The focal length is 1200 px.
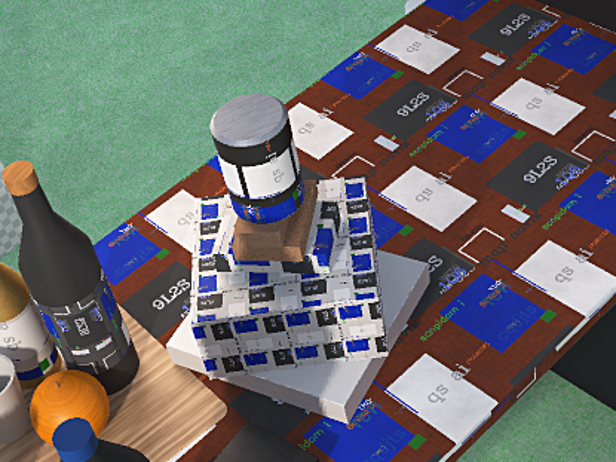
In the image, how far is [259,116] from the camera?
1.108 m

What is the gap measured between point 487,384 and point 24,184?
505mm

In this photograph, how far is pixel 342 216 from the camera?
125.6 centimetres

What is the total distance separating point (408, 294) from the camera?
1290mm

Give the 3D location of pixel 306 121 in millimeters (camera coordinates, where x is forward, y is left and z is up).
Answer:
(1569, 2, 144)

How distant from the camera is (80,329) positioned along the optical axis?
4.007 feet

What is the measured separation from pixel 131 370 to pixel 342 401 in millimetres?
247

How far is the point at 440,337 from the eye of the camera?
1283 mm

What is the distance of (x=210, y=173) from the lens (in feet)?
5.014

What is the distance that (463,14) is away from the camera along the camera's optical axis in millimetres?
1677

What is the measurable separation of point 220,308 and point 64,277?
15.6 cm

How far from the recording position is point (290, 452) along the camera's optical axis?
1.181 meters

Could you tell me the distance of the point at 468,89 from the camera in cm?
156.1

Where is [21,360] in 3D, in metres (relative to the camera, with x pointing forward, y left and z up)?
(1.289, 0.308, -0.139)

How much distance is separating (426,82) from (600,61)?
8.93 inches

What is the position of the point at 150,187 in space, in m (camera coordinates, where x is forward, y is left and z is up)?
(2.805, 0.370, 0.101)
